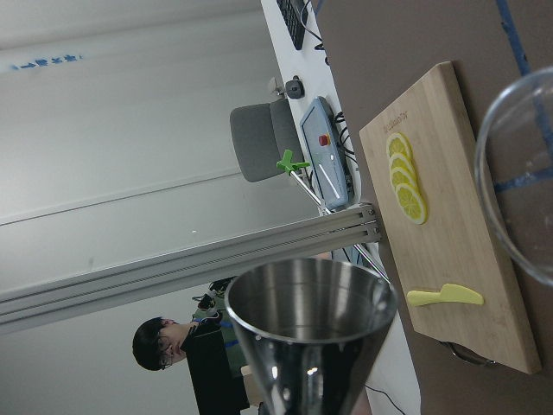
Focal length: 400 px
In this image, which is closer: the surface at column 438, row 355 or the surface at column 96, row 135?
the surface at column 438, row 355
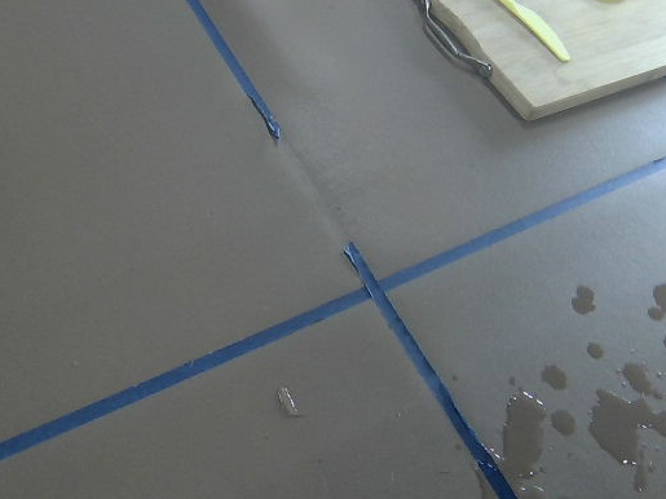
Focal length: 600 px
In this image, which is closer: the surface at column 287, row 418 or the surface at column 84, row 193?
the surface at column 287, row 418
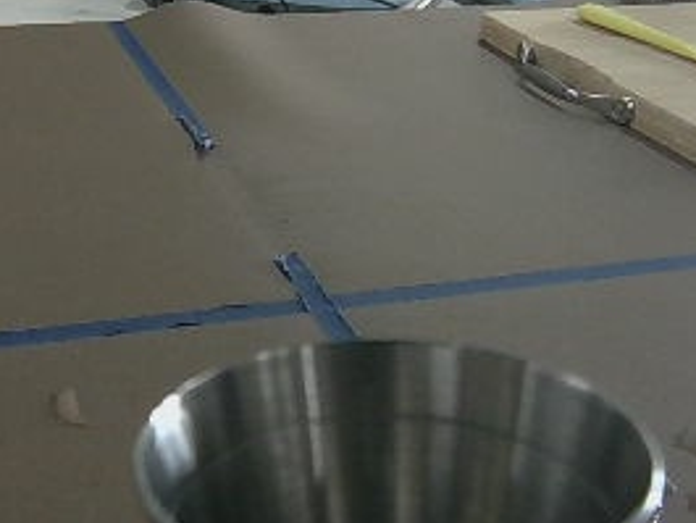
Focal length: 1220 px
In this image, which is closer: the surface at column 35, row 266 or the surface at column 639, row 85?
the surface at column 35, row 266
